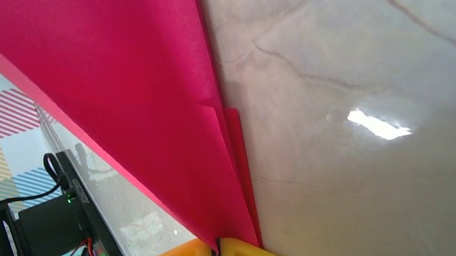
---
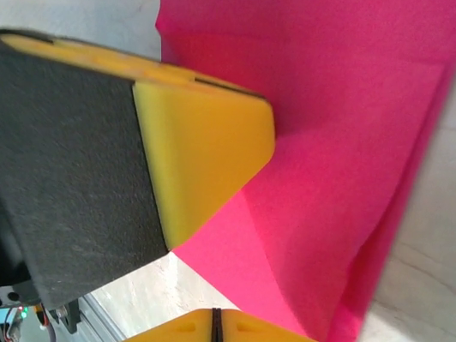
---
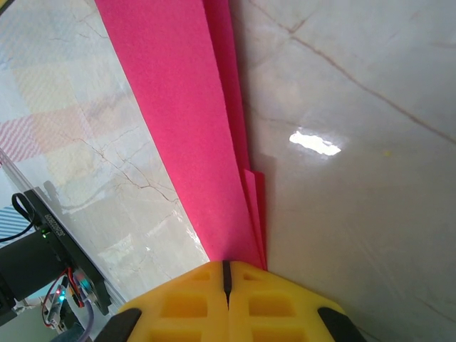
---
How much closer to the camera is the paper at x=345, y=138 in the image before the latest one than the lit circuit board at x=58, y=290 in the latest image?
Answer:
262 mm
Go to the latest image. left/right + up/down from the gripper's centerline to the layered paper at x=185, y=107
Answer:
left 11 mm, up 56 mm
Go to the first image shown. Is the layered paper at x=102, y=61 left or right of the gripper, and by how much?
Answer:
left 27 mm
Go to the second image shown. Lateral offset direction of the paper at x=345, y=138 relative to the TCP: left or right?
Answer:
right
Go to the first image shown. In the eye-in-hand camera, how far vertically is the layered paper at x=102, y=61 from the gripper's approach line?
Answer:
up 55 mm
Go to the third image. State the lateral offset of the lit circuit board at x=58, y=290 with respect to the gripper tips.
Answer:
left 209 mm
